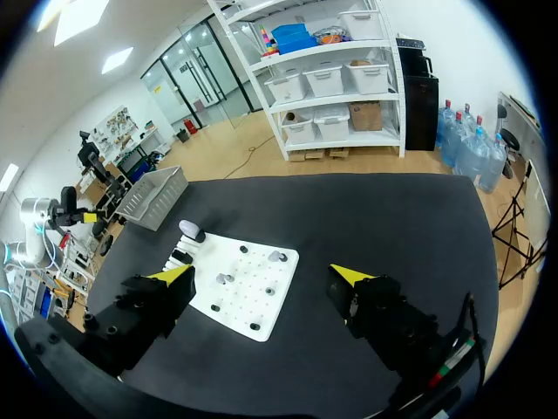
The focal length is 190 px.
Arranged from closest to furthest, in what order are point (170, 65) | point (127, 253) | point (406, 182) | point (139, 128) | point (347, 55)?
point (406, 182), point (127, 253), point (347, 55), point (170, 65), point (139, 128)

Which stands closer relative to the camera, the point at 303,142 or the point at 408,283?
the point at 408,283

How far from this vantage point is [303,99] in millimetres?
1294

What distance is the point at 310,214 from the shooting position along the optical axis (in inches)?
13.58

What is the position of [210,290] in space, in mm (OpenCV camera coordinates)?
(-104, 158, 299)

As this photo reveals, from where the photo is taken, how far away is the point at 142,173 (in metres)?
3.344

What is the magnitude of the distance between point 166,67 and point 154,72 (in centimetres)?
48.0

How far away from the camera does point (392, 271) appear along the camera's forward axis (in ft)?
0.695

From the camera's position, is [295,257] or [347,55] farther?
[347,55]

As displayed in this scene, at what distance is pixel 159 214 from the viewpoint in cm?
52.6

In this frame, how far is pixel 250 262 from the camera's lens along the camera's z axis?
1.026 ft

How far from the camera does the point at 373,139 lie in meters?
1.328

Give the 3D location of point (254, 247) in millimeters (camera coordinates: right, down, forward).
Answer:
(-25, 81, 333)

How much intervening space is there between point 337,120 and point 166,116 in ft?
15.205

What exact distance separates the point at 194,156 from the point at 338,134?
2.438m

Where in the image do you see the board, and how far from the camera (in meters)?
[262, 305], 0.250 meters

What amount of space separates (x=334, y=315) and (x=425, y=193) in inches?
11.12

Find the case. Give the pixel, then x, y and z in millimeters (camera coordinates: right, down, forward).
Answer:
(188, 230), at (-164, 55, 359)

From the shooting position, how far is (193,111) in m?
3.810
